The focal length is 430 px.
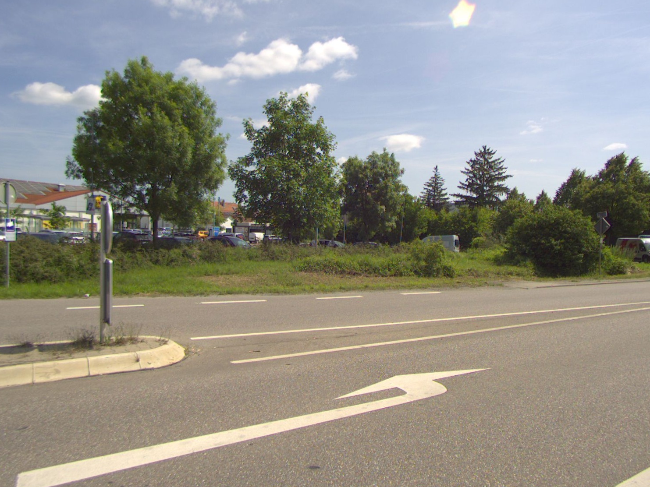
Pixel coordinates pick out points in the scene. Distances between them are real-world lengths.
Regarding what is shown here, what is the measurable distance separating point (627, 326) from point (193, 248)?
14090 mm

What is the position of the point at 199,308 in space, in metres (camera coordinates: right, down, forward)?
(-2.71, 1.35, 9.20)

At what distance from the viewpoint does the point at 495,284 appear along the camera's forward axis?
15.8 m

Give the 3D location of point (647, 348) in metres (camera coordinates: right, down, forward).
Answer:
(4.73, 1.49, 6.52)

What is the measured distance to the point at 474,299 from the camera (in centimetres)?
1188

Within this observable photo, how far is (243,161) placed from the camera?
23.5 metres

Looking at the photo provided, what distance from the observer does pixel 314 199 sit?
2462 centimetres

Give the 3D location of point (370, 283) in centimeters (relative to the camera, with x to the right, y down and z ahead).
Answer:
(157, 134, 1508)

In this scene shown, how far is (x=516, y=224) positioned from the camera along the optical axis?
30.6 meters

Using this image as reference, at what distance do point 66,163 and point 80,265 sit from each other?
6160 millimetres

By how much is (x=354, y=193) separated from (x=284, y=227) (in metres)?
10.1

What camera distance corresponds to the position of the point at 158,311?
8.68 metres

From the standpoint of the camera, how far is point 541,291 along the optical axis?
13964 mm

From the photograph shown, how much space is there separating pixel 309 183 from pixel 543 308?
1640 cm

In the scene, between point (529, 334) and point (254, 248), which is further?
point (254, 248)

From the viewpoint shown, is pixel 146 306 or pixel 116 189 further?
pixel 116 189

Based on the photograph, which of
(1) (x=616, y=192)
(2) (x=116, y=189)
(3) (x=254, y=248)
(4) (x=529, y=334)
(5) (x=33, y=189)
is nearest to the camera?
(4) (x=529, y=334)

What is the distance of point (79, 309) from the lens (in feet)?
28.4

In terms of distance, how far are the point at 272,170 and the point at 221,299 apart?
12996 mm

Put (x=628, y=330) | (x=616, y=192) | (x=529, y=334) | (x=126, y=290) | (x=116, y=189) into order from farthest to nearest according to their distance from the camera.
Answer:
1. (x=616, y=192)
2. (x=116, y=189)
3. (x=126, y=290)
4. (x=628, y=330)
5. (x=529, y=334)

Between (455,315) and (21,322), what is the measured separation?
8.20 m

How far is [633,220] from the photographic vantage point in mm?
39322

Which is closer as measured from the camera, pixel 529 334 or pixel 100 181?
pixel 529 334
